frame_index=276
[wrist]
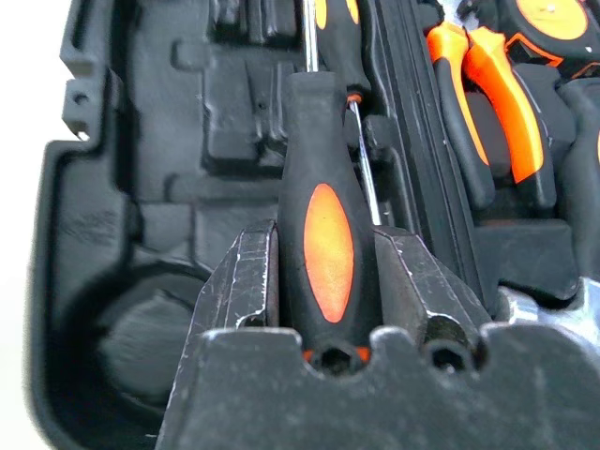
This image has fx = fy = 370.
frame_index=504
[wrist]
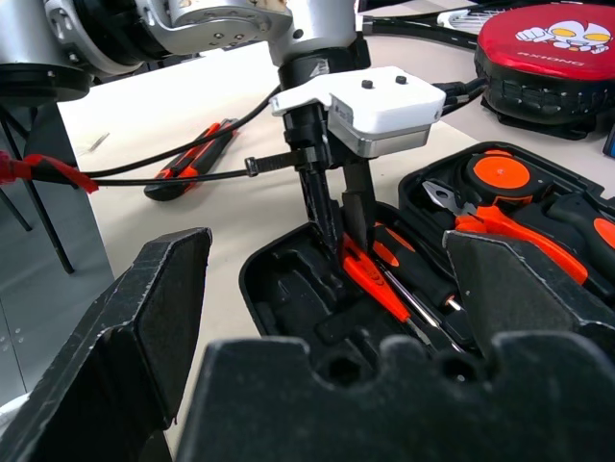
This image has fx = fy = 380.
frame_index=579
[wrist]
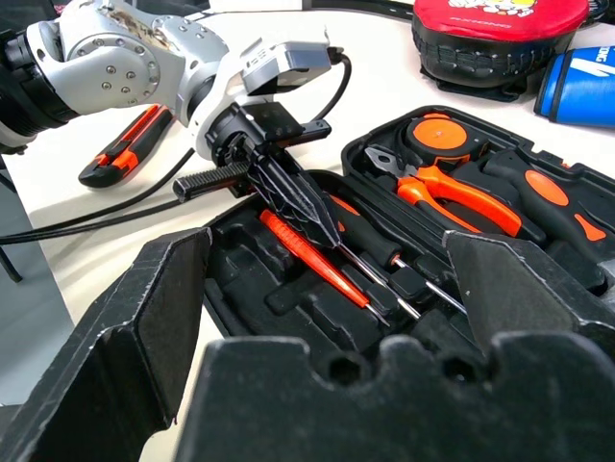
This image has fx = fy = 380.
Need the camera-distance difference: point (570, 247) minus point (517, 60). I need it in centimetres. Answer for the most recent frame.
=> -13.8
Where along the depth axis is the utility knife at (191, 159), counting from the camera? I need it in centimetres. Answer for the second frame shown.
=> 39.0
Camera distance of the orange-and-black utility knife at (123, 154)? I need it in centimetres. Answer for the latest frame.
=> 35.9
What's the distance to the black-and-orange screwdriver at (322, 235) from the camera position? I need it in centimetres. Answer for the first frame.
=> 8.4
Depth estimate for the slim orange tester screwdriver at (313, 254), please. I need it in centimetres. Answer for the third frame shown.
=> 25.2
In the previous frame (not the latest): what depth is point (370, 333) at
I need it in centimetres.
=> 23.8
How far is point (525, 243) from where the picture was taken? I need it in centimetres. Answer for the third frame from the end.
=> 12.9
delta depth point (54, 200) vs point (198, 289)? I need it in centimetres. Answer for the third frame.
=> 25.1
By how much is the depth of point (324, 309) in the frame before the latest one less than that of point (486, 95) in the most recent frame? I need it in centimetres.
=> 15.6
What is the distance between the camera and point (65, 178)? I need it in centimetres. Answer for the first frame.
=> 10.7
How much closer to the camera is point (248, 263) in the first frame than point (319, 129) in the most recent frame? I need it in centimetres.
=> 20.0
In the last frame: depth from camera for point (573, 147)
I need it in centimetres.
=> 35.3
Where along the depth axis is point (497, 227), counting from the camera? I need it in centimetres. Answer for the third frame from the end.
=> 12.7
